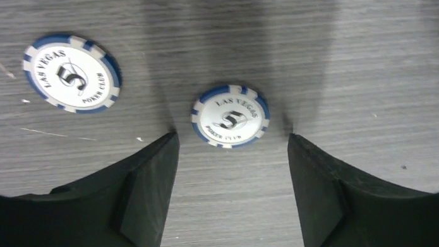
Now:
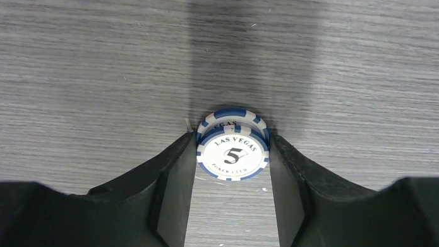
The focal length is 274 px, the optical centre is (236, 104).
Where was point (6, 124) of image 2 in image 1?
out of view
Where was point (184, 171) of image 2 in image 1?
on the gripper
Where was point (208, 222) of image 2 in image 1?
hidden
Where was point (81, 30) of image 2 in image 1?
out of view
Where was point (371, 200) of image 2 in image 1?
on the gripper
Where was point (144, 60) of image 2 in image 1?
out of view
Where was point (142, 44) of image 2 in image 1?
out of view
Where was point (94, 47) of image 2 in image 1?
out of view
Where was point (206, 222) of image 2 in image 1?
hidden
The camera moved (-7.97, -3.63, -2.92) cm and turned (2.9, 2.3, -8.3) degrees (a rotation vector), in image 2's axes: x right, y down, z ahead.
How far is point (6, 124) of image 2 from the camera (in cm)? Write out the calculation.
In image 1: out of view, so can't triangulate
Depth ≈ 14.5 cm
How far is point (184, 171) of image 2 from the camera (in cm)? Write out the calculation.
In image 1: it moves with the camera, so can't triangulate
Depth ≈ 11.1 cm
